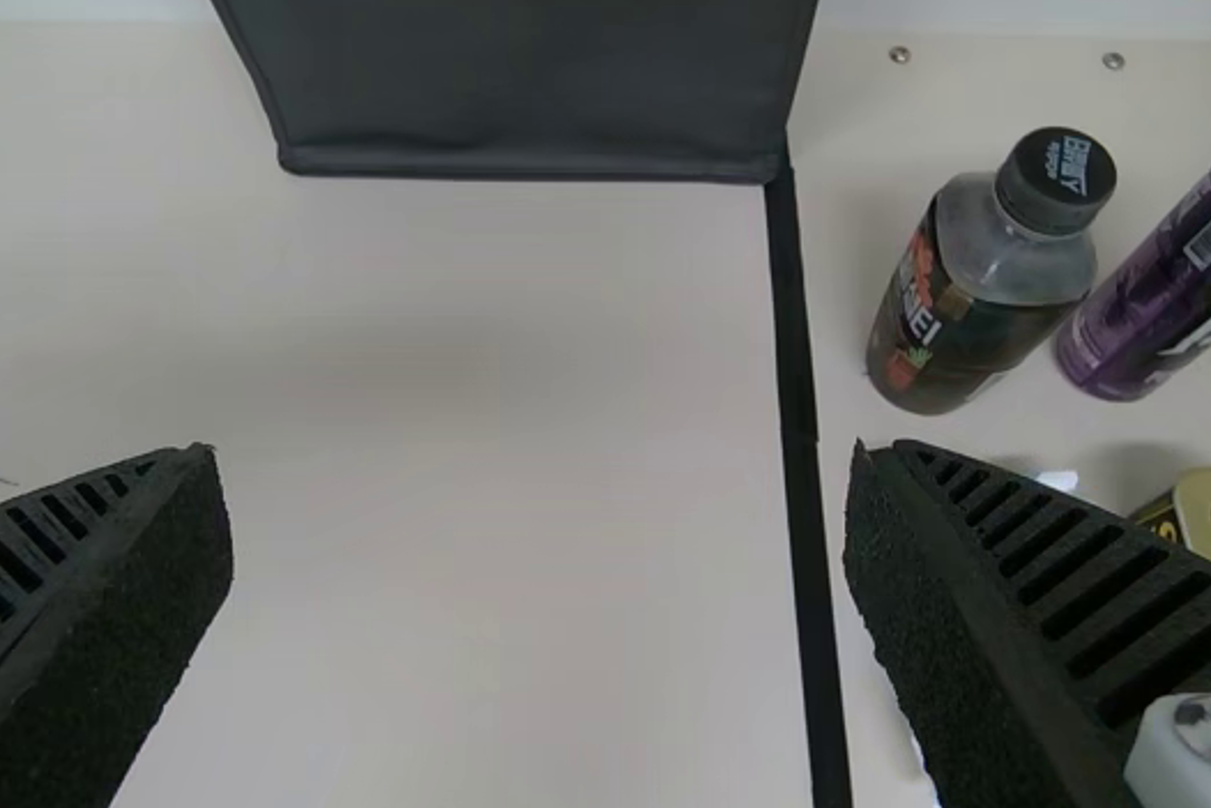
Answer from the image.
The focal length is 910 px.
Prompt: Would the robot find the bottle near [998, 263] too wide for its fingers, which open to 4 centimeters? Yes or no?
Response: Yes.

Prompt: Horizontal direction for moving the black strip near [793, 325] to the bottle? (left/right)
Response: Right.

